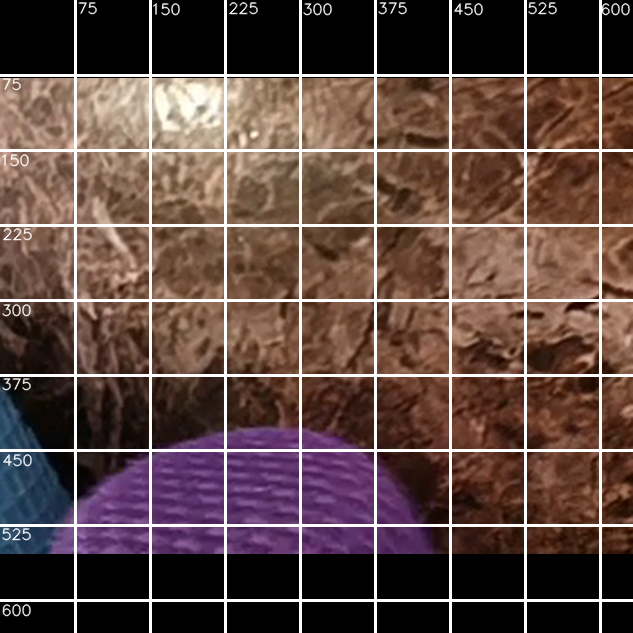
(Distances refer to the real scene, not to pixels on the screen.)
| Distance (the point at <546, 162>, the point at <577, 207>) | 0.006 meters |
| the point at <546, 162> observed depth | 0.082 meters |
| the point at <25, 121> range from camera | 0.106 meters |
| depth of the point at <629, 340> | 0.085 meters |
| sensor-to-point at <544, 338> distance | 0.088 meters |
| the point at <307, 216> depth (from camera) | 0.094 meters |
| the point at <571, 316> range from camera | 0.086 meters |
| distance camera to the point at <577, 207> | 0.082 meters |
